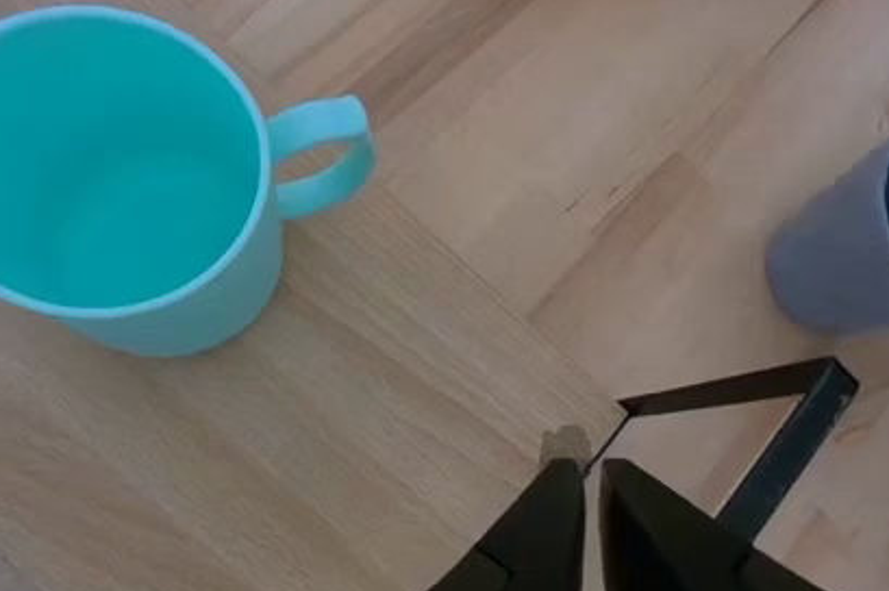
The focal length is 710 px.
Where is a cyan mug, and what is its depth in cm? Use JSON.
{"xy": [98, 174], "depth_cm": 24.9}
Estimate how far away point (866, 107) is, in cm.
42.4
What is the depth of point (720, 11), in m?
0.405
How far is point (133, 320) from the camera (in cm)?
18.7
